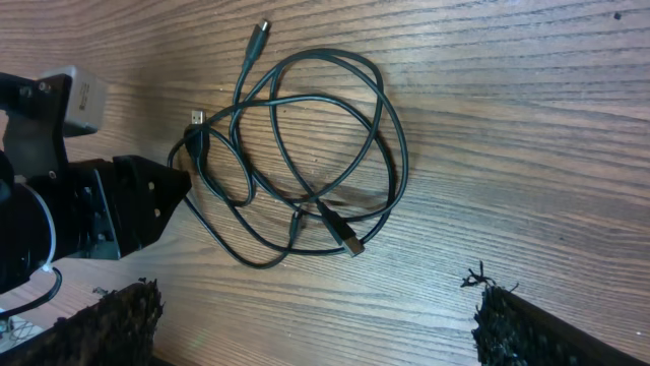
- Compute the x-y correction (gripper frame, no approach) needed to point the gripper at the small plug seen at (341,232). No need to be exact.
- 1 cm to the right; 6 cm down.
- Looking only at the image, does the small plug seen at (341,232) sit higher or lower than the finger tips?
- Higher.
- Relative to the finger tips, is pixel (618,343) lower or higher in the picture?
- Lower.
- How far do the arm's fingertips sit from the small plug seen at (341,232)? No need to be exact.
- 15 cm.
